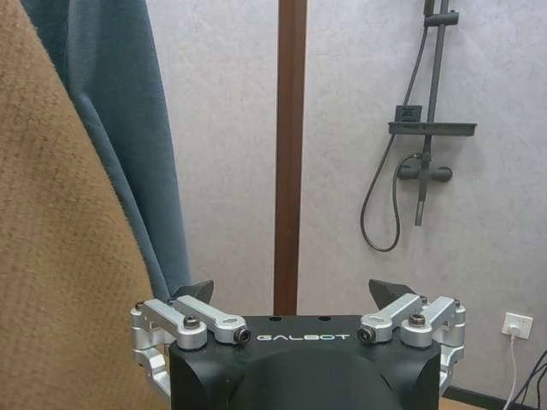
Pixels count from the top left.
What's the as-the-crow-flies distance from the spot at (509, 335) to the spot at (537, 304)?
(a) 10.5 centimetres
(b) 14.9 centimetres

b

If I'm looking through this camera, how far away is the spot at (373, 71)?
(a) 182.7 centimetres
(b) 113.8 centimetres
(c) 293.2 centimetres

b

Estimate depth: the spot at (544, 291).
(a) 106.0 centimetres
(b) 66.3 centimetres
(c) 169.5 centimetres
(d) 271.2 centimetres

a

Calculate the distance from the spot at (313, 158) to the spot at (379, 187).
(a) 28.6 centimetres
(b) 13.3 centimetres
(c) 61.1 centimetres

a

Need depth of the spot at (379, 187) from the camera.
(a) 120.0 centimetres
(b) 84.2 centimetres

a

